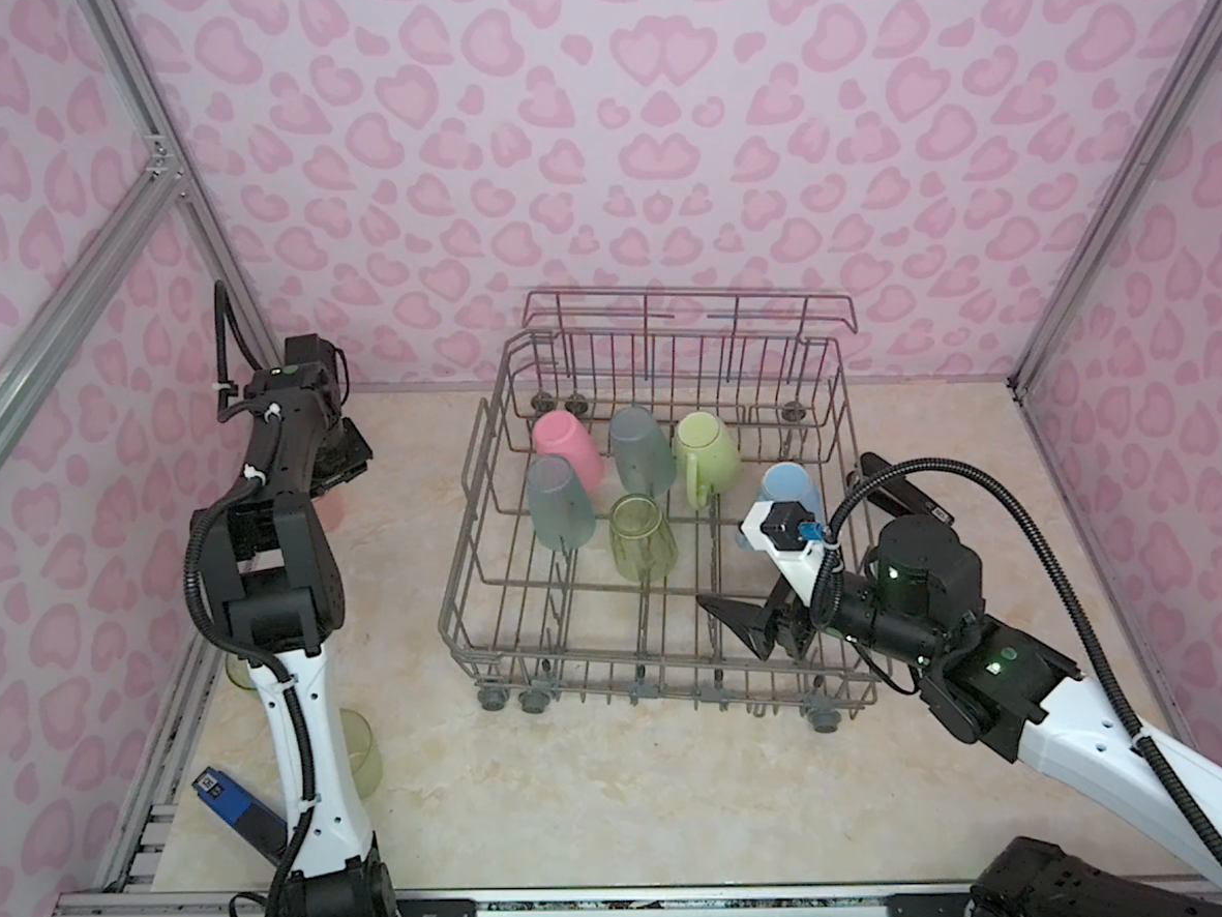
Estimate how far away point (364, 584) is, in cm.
101.6
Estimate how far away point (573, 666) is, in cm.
92.9
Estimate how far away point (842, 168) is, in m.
0.994
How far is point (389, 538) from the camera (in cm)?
105.2
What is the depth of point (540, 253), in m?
1.083
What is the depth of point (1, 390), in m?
0.682
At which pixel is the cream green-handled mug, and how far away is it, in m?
(708, 452), 0.970 m
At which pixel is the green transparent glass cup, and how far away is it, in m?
(641, 538), 0.909 m
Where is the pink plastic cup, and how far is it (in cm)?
(560, 433), 98.2 cm
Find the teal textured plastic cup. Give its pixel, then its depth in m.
(645, 461), 1.011 m
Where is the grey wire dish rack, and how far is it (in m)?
(620, 455), 1.017 m
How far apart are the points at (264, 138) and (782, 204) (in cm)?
66.3
